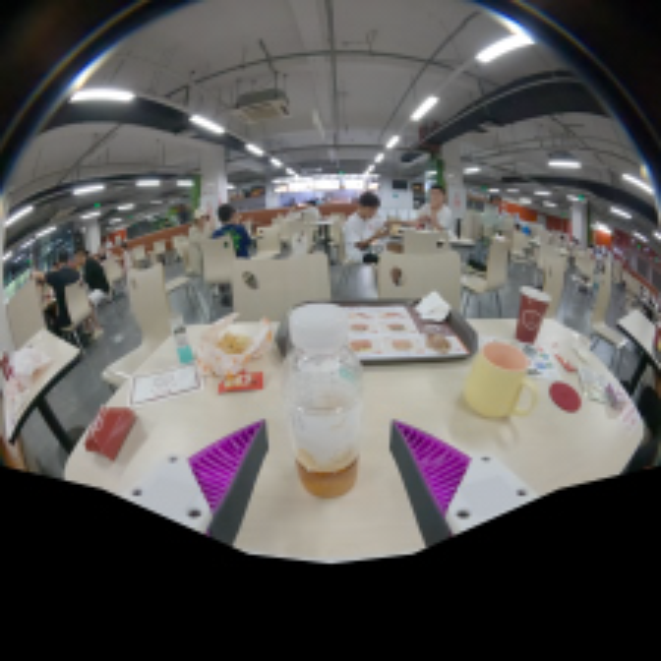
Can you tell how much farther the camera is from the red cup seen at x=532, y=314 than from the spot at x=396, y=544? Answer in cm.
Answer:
28.7 cm
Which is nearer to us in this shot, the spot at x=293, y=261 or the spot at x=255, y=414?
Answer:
the spot at x=255, y=414
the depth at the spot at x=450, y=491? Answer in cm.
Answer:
7.7 cm
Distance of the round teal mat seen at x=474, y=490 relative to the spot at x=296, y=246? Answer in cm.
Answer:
I can't answer that: there isn't a round teal mat in the photo.
